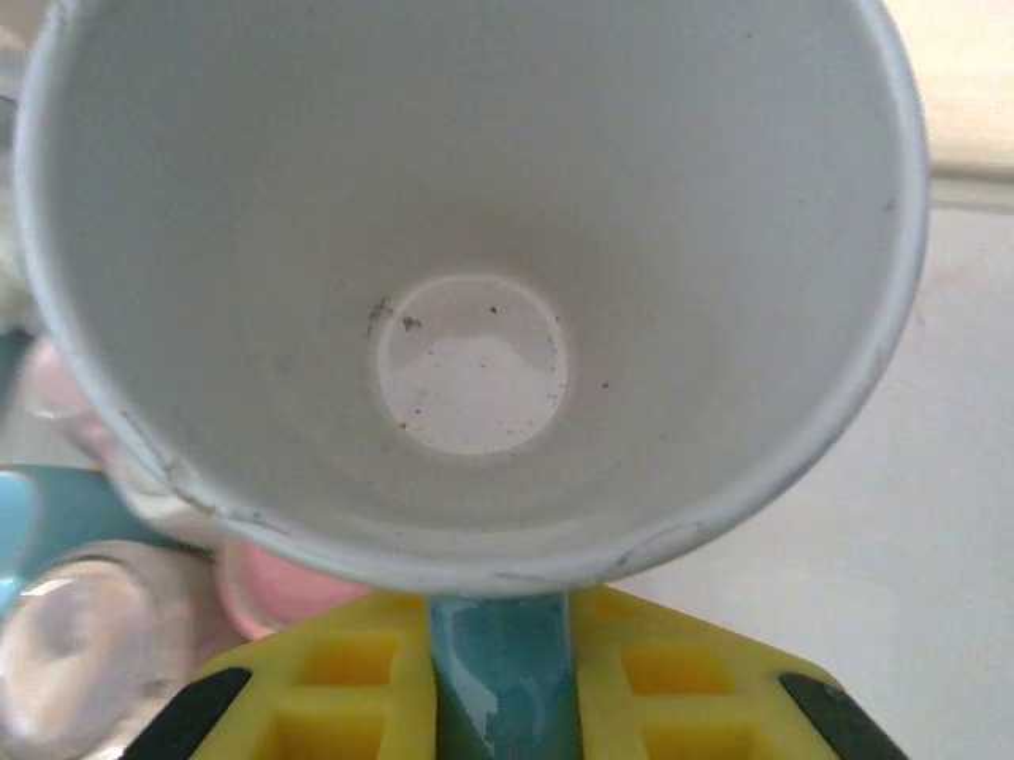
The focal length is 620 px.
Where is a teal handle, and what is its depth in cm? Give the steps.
Location: (501, 649)
Edge pixels: (436, 682), (574, 674)
Apparent size = sqrt((574 - 436)^2 + (682 - 674)^2) = 138 px
Physical size: about 1.4 cm
Depth = focal length * physical size / apparent size = 620 * 1.4 / 138 = 6.3 cm
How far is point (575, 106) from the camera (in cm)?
9.6
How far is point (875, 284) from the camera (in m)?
0.059
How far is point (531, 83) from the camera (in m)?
0.095
